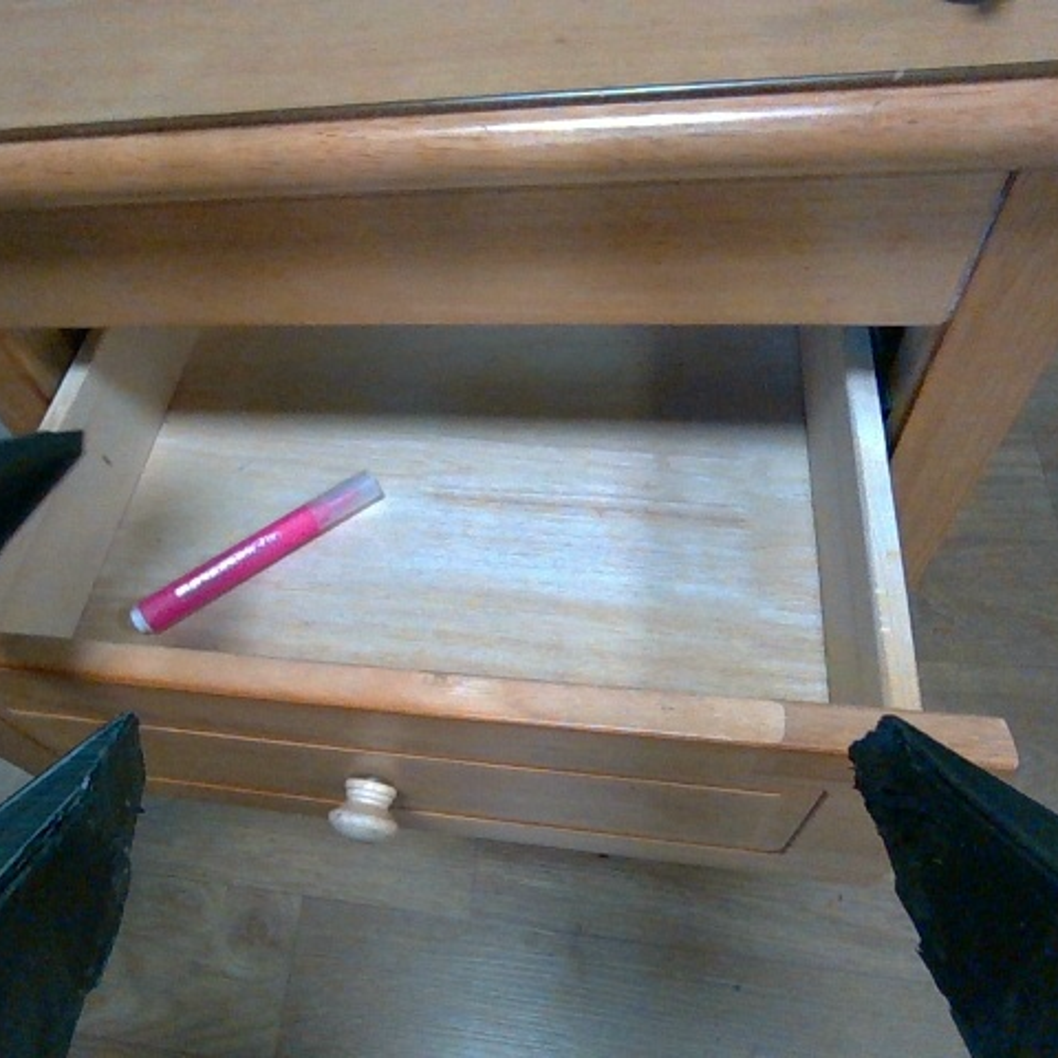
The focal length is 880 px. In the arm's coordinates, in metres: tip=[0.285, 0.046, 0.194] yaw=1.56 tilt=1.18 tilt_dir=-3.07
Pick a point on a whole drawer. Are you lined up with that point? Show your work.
Whole drawer: at (481, 702)
Going straight down, the gripper lands: below the picture
Error right in the picture ≈ -0.015 m
Error up in the picture ≈ 0.070 m
Picture right, in the arm's axes = (cos(yaw), sin(yaw)) = (cos(1.56), sin(1.56)) = (0.011, 1.000)
Picture up, in the arm's axes = (-sin(yaw), cos(yaw)) = (-1.000, 0.011)
Move = error right · picture right + error up · picture up = -0.015 · (0.011, 1.000) + 0.070 · (-1.000, 0.011) = (-0.070, -0.014) m
New position = tip + move = (0.285, 0.046) + (-0.070, -0.014) = (0.215, 0.032) m
Distance to move = √((-0.070)² + (-0.014)²) = 0.071 m
Lined up (within 0.02 m)? 0.071 ≥ 0.02, so no
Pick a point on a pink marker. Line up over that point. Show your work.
Pink marker: at (256, 554)
Going straight down, the gripper lands: below the picture
Error right in the picture ≈ -0.126 m
Error up in the picture ≈ 0.198 m
Picture right, in the arm's axes = (cos(yaw), sin(yaw)) = (cos(1.56), sin(1.56)) = (0.011, 1.000)
Picture up, in the arm's axes = (-sin(yaw), cos(yaw)) = (-1.000, 0.011)
Move = error right · picture right + error up · picture up = -0.126 · (0.011, 1.000) + 0.198 · (-1.000, 0.011) = (-0.199, -0.124) m
New position = tip + move = (0.285, 0.046) + (-0.199, -0.124) = (0.086, -0.078) m
Distance to move = √((-0.199)² + (-0.124)²) = 0.234 m
Lined up before moving (within 0.02 m)? 0.234 ≥ 0.02, so no
